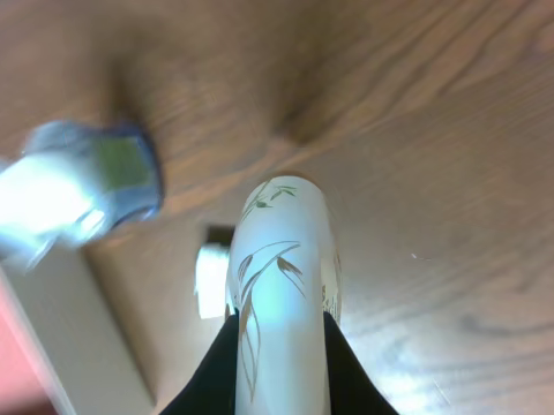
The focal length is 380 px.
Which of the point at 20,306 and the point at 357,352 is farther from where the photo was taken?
the point at 357,352

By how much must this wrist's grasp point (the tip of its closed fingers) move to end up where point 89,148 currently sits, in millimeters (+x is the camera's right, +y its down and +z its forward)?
(-118, -72, 139)

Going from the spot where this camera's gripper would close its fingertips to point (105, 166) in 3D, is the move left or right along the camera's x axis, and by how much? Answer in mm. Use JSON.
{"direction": "left", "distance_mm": 111}

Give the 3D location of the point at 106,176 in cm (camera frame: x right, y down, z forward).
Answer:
(-10.8, -2.0, 23.9)

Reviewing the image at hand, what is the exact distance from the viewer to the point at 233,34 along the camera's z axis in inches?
11.91

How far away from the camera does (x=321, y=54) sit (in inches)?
11.75

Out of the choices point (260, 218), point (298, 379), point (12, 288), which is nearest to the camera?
point (298, 379)

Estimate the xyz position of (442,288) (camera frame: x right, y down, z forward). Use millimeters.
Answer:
(143, 70, 322)

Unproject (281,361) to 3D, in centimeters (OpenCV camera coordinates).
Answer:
(0.1, 3.0, 7.2)

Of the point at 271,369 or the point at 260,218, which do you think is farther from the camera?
the point at 260,218

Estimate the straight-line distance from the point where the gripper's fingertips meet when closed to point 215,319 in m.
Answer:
0.27

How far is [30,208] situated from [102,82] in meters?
0.17

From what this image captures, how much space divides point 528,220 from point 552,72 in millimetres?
118

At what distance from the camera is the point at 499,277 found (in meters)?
0.32

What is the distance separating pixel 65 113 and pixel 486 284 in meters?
0.39

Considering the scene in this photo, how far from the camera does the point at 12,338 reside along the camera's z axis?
0.37m

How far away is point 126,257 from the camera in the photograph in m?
0.34

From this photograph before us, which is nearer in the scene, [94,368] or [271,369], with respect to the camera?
[271,369]

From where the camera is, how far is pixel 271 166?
31.8cm

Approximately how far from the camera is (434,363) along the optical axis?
13.15 inches

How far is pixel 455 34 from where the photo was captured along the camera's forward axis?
0.29 meters

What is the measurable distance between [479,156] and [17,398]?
49.7 centimetres

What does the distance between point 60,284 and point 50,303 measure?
21 mm

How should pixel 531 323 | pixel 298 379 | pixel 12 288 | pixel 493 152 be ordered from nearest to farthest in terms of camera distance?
pixel 298 379, pixel 12 288, pixel 493 152, pixel 531 323

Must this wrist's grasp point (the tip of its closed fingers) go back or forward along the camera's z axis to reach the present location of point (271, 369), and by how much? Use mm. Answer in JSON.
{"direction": "back", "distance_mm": 23}

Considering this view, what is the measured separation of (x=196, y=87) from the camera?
31.3 cm

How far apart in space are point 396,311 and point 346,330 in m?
0.05
